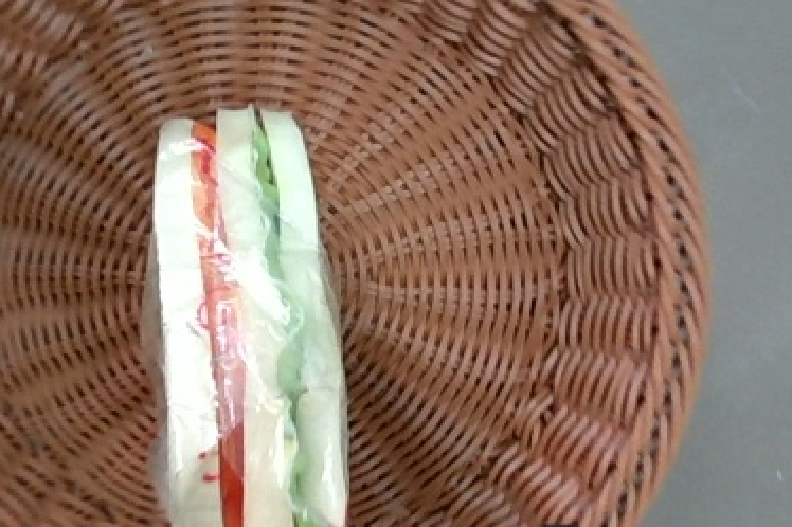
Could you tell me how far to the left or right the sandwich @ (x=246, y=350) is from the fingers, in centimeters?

Left: 1.4 centimeters

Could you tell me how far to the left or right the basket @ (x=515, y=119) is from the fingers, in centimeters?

Right: 7.0 centimeters

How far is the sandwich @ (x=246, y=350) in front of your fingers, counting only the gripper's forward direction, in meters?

Approx. 0.048 meters

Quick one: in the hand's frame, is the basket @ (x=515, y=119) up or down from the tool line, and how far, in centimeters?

Up: 7.2 centimeters

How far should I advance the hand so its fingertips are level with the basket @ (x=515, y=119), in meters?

Approx. 0.136 meters

